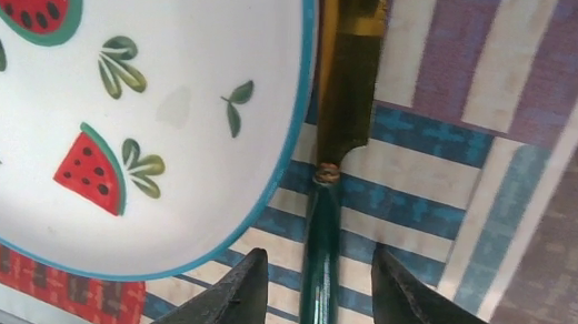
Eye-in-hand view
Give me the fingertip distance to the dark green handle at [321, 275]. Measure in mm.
9 millimeters
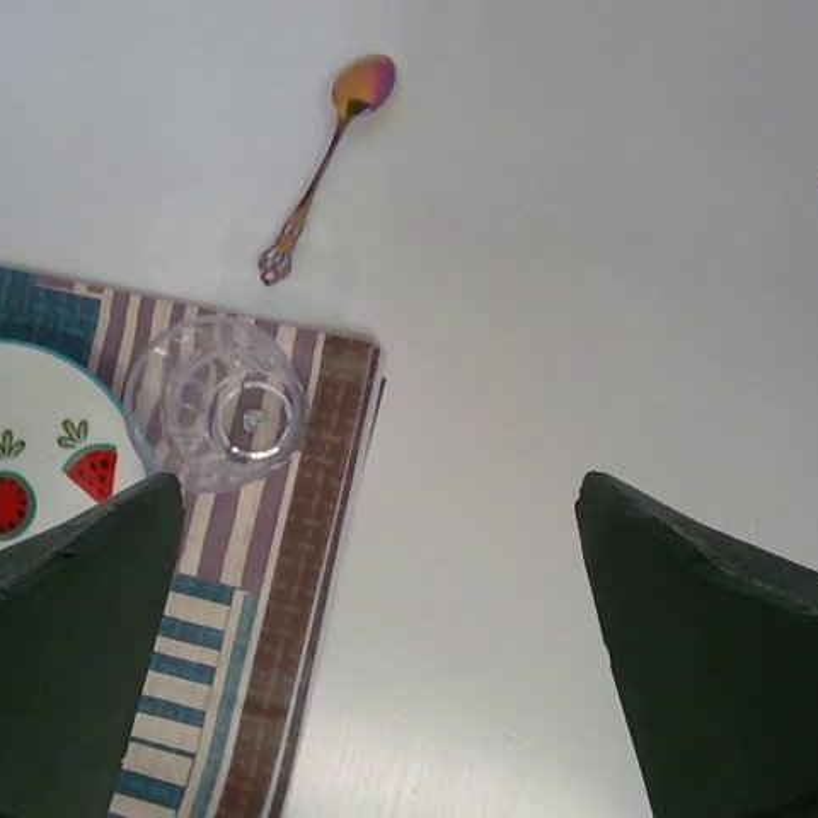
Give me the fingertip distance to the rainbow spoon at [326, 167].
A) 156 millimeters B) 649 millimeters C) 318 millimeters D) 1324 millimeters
C)
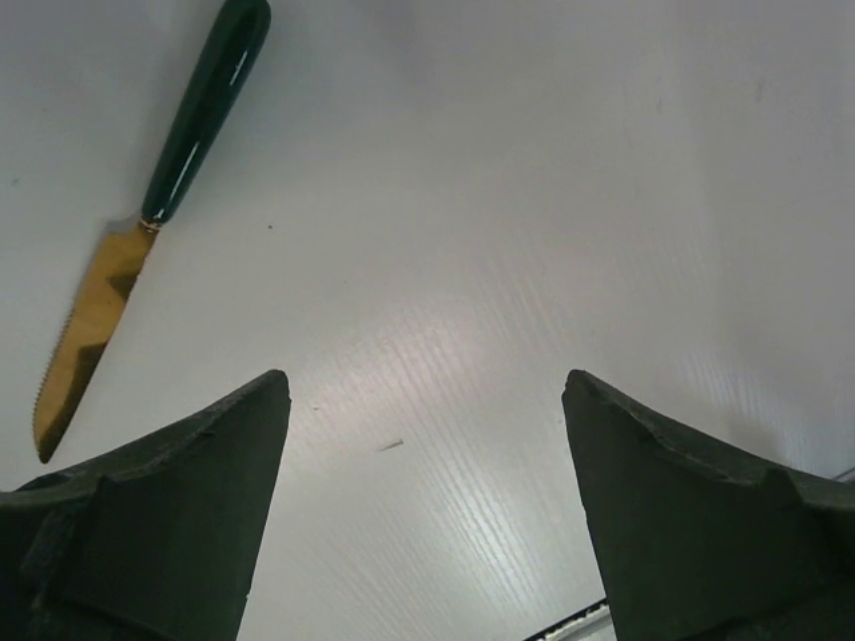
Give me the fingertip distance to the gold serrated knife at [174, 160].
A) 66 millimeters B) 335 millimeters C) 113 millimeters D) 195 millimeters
C)
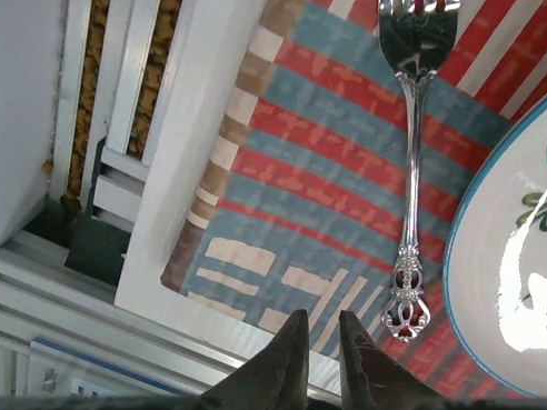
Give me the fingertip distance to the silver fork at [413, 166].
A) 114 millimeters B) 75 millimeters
B)
